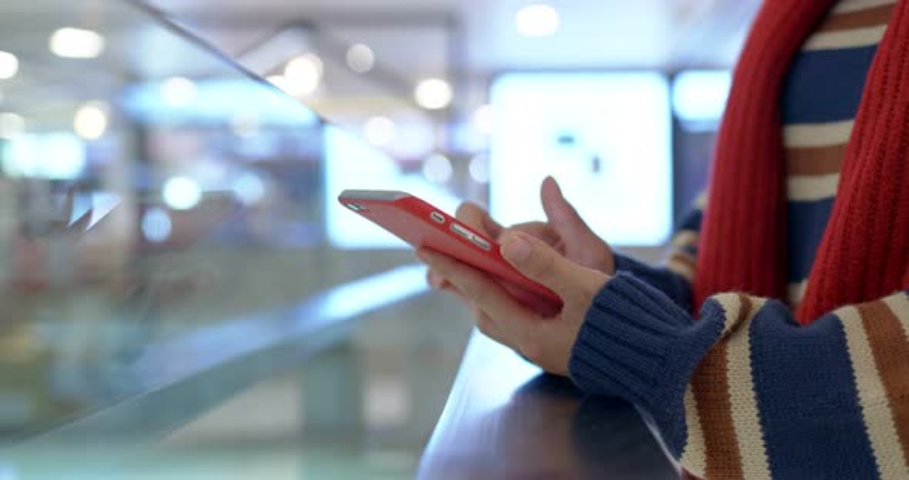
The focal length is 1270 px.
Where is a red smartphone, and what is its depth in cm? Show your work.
Position in the image: (446, 239)
Edge pixels: (348, 190), (561, 302)
Size in pixels = sqrt((561 - 348)^2 + (302 - 190)^2) = 241 px
Real size ≈ 14.0 cm
Depth = focal length * real size / size in pixels = 1270 * 14.0 / 241 = 73.8 cm
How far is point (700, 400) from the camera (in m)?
0.709
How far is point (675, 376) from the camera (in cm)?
70.5
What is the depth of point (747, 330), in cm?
72.3
